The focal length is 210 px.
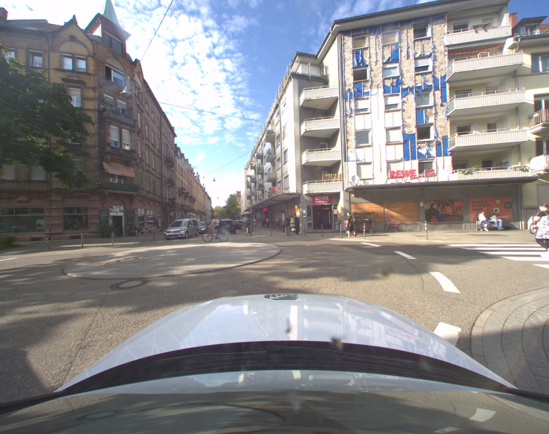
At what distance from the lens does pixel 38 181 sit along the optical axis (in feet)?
60.2

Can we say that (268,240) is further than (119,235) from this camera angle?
No

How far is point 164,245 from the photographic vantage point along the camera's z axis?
1267cm

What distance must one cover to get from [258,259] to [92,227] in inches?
817

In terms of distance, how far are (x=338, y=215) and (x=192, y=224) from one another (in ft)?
44.6

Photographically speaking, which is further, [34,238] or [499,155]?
[34,238]

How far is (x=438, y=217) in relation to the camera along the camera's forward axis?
16.3 m

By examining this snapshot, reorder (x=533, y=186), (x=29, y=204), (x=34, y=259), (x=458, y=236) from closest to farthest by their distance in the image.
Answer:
(x=34, y=259) < (x=458, y=236) < (x=533, y=186) < (x=29, y=204)

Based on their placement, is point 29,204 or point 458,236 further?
point 29,204

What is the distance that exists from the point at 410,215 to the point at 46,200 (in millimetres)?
31676

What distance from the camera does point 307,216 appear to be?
19.1 meters

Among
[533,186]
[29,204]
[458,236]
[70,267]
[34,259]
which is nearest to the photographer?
[70,267]

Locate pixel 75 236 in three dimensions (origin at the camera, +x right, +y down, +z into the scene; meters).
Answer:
(-18.67, 1.86, 18.90)

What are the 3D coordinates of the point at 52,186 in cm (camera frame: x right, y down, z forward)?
(-2047, -261, 1864)

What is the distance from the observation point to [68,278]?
5564mm

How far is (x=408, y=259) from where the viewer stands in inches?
269

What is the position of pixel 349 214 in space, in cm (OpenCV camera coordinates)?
(483, -6, 1400)

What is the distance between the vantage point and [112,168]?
20.0 m

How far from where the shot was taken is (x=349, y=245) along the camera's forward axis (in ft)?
33.9

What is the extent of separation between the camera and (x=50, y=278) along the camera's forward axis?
567 cm

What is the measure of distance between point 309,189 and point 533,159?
16411 mm

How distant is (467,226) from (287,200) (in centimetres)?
1559

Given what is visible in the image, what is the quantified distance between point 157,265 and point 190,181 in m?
59.1
